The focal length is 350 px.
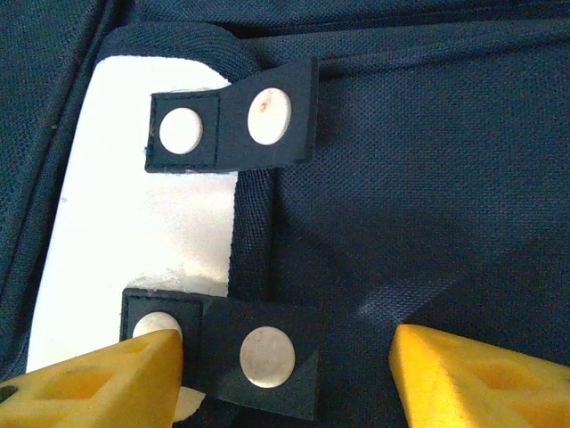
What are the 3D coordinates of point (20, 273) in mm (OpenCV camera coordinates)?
(-84, 19, 109)

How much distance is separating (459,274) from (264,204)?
0.05 meters

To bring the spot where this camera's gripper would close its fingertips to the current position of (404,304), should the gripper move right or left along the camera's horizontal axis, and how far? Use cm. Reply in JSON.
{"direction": "right", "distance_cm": 2.9}

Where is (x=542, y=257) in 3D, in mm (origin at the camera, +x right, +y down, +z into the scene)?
(62, 11, 84)

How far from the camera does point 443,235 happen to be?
0.09m

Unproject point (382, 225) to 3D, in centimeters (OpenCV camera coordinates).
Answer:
(2.5, 0.3, 9.3)

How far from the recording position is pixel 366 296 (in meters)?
0.09

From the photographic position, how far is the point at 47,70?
0.12 metres

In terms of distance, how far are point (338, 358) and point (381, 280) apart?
0.96 inches

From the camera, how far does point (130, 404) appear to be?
0.211 ft

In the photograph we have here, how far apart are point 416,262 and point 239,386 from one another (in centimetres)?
5.5

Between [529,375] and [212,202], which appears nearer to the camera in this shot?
[529,375]

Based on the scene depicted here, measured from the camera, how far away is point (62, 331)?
100 millimetres

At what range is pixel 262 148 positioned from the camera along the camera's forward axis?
0.09 meters

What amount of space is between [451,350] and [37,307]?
11.4 cm

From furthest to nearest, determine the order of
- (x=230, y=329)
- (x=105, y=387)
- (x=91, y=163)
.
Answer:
(x=91, y=163) > (x=230, y=329) > (x=105, y=387)

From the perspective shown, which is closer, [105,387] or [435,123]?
[105,387]

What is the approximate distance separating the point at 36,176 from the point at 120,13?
0.07 meters

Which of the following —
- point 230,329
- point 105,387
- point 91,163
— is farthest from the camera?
point 91,163

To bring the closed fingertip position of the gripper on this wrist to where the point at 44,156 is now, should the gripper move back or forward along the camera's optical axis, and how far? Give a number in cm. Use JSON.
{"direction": "forward", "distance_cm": 2.1}

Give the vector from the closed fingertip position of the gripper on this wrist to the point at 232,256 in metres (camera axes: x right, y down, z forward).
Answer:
(-0.017, -0.024, 0.004)

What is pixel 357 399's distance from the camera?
93mm

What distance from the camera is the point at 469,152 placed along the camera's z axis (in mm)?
89

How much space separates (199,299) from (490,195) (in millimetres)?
78

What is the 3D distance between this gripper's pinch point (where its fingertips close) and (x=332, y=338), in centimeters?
1.2

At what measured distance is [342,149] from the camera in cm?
9.7
